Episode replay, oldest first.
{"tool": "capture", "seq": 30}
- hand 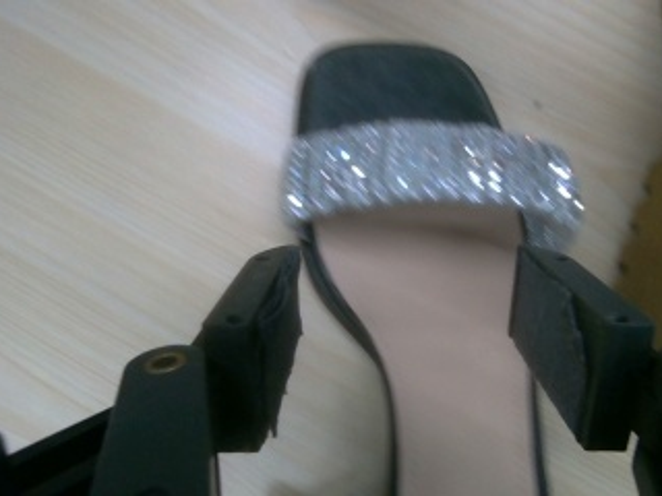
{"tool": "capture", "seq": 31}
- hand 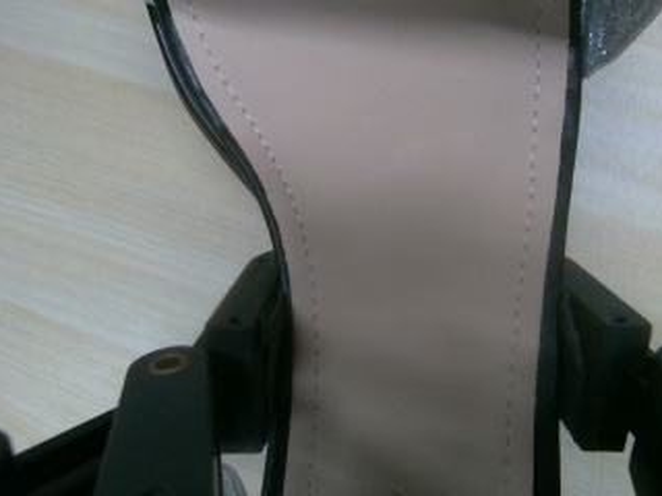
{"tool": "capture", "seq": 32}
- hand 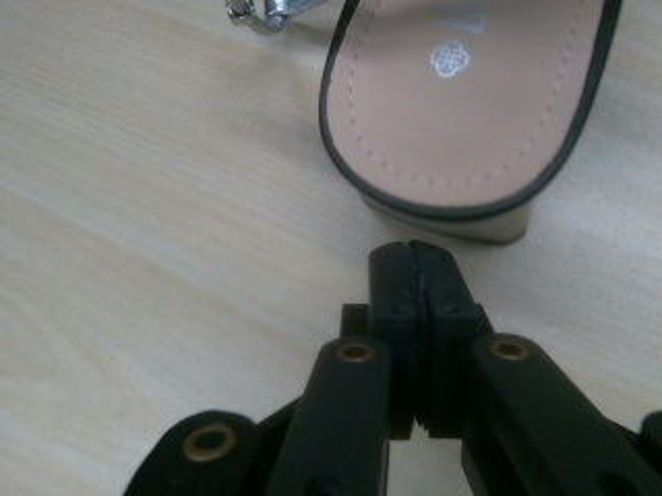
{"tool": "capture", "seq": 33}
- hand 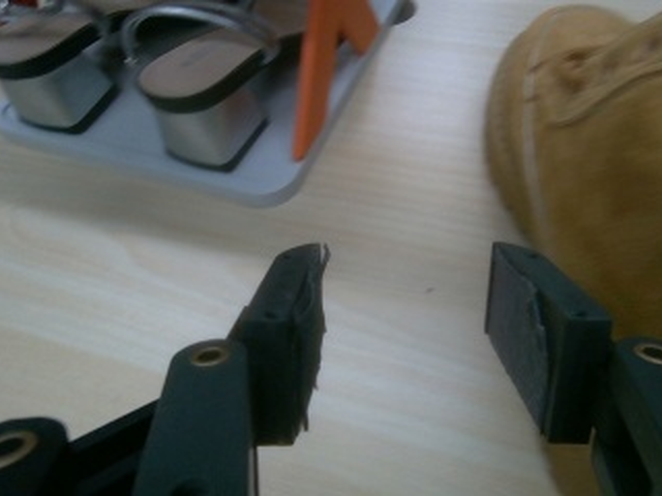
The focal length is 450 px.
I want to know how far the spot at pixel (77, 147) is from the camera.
30.6cm
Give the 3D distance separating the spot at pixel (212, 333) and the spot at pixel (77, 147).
16.8cm
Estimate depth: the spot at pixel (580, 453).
17.8cm
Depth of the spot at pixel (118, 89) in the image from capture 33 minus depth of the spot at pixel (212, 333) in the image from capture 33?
9.7cm
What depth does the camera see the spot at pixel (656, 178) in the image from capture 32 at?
12.0cm
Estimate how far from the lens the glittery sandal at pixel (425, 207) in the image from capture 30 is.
17.1cm
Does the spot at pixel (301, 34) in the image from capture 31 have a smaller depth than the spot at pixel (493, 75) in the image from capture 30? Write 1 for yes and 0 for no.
1
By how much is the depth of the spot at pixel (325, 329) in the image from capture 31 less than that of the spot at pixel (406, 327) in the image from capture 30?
9.5cm
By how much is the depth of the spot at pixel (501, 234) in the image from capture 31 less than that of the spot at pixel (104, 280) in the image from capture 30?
11.8cm
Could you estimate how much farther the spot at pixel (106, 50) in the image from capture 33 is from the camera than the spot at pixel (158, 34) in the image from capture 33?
4.9cm
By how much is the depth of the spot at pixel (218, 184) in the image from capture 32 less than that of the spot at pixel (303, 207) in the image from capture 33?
11.2cm
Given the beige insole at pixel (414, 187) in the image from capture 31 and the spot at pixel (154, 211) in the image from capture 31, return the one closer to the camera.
the beige insole at pixel (414, 187) in the image from capture 31
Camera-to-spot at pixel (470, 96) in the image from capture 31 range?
7.3cm
